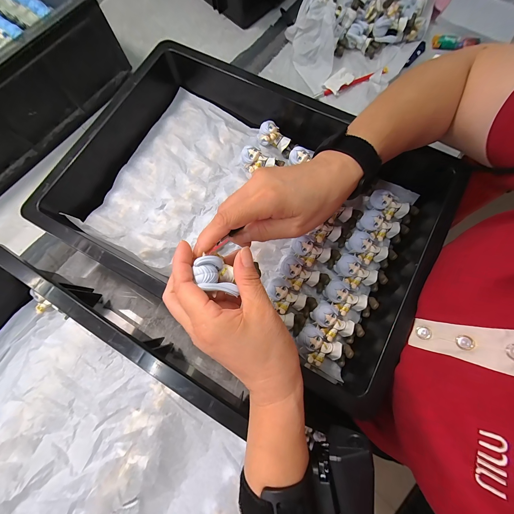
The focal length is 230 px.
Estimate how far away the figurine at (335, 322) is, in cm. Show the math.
Endpoints: (318, 304), (362, 336)
Actual size ≈ 6.6 cm
Size in pixels = √((362 − 318)² + (336 − 304)²) = 54 px
Depth = focal length × actual size ÷ size in pixels = 230 × 6.6 ÷ 54 = 28.1 cm
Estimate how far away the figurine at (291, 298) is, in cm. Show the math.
Endpoints: (267, 283), (312, 311)
Actual size ≈ 6.6 cm
Size in pixels = √((312 − 267)² + (311 − 283)²) = 53 px
Depth = focal length × actual size ÷ size in pixels = 230 × 6.6 ÷ 53 = 28.6 cm
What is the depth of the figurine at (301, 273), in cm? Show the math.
Endpoints: (280, 264), (324, 289)
Actual size ≈ 6.5 cm
Size in pixels = √((324 − 280)² + (289 − 264)²) = 51 px
Depth = focal length × actual size ÷ size in pixels = 230 × 6.5 ÷ 51 = 29.3 cm
